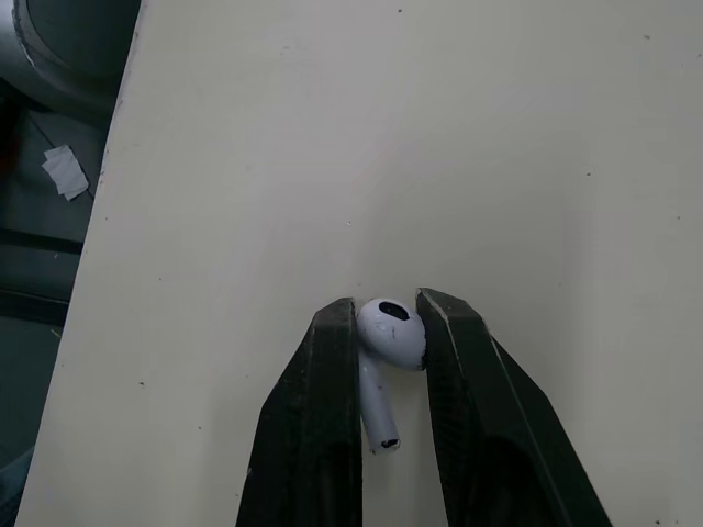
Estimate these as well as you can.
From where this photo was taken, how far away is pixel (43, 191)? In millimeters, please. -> roughly 827 mm
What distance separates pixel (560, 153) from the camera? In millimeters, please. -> roughly 106 mm
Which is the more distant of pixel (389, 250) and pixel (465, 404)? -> pixel (389, 250)
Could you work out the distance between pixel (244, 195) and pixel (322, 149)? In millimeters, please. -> roughly 23 mm
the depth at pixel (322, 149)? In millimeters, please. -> roughly 110 mm
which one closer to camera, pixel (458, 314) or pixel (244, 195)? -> pixel (458, 314)
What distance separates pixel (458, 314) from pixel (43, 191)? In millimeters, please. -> roughly 985 mm
